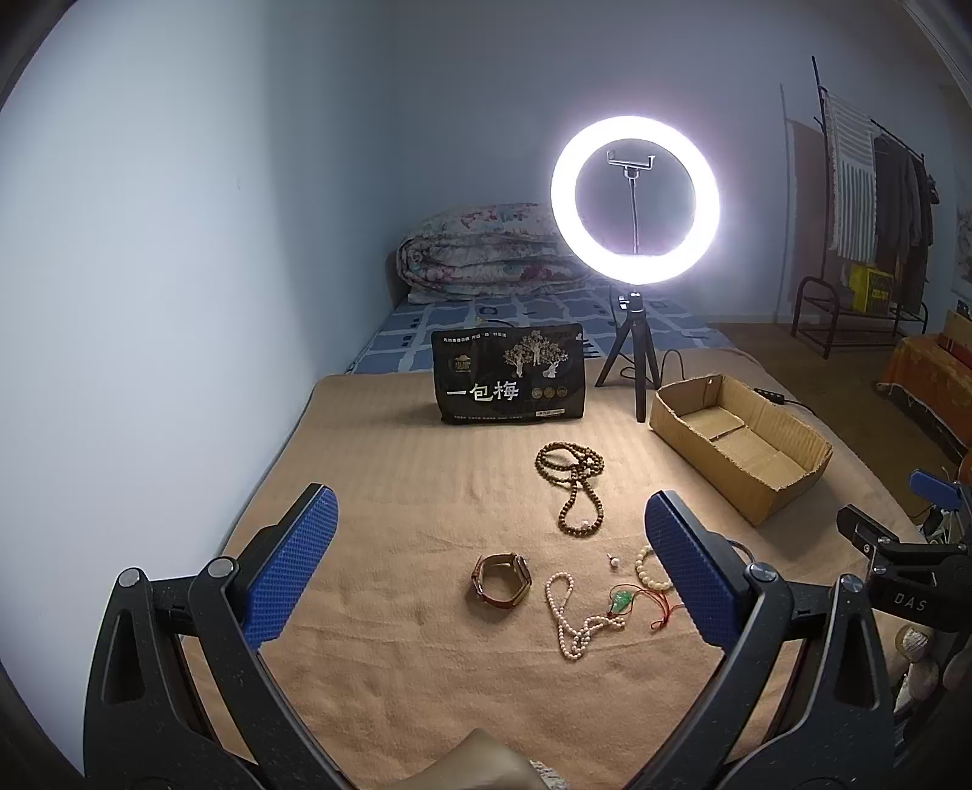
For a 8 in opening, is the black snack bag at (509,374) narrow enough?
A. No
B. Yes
B.
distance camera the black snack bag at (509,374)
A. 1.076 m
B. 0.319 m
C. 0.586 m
C.
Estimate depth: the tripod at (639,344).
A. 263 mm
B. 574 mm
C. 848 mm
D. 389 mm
B.
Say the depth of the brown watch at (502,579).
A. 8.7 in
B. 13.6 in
B.
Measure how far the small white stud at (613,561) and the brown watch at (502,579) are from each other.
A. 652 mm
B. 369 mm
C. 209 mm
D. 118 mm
D.
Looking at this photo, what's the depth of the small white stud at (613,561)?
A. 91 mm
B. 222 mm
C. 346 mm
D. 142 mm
C.
